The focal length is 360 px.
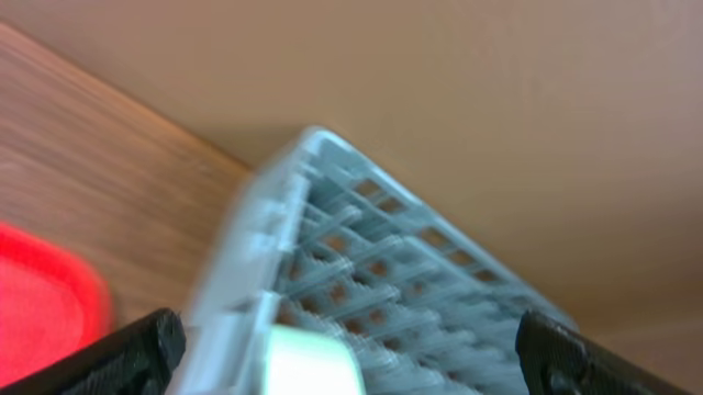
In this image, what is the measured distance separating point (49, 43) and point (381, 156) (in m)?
0.291

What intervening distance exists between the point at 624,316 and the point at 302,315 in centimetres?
53.9

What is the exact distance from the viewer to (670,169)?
324 millimetres

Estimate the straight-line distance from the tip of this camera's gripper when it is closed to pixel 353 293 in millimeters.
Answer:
249

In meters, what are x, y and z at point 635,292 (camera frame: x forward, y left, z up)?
(0.498, -0.407, -0.136)

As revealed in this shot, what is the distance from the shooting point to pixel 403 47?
0.263 metres

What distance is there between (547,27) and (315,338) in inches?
9.91

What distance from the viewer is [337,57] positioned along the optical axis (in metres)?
0.274

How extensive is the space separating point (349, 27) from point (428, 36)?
0.188 feet

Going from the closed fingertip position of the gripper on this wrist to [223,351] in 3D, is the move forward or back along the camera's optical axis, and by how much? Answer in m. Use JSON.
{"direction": "forward", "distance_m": 0.112}

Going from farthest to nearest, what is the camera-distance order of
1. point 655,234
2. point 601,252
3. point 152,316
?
point 601,252
point 655,234
point 152,316

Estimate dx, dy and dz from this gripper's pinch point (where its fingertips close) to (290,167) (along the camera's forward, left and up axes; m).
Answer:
(0.182, 0.044, 0.058)

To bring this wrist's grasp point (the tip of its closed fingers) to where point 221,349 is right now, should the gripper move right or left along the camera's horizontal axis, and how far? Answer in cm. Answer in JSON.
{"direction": "left", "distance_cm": 7.4}

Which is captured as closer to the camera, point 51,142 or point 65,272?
point 65,272

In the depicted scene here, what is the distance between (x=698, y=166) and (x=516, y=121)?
172 millimetres

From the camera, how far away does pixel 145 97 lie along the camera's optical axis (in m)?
0.314

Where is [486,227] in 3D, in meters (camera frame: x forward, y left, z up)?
(0.422, -0.164, -0.037)

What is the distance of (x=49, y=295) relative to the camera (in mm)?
214

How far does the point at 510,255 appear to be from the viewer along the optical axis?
0.459 meters

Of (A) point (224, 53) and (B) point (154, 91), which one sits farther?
(B) point (154, 91)

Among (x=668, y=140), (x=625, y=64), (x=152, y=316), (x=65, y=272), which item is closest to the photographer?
(x=152, y=316)

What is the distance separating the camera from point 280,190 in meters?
0.266

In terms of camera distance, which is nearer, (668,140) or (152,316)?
(152,316)

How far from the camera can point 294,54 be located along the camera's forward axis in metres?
0.274

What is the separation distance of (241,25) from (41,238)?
19.6 cm

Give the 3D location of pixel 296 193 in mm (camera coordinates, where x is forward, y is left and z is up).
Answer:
(255, 37, 2)

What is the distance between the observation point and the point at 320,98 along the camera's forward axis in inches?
11.92
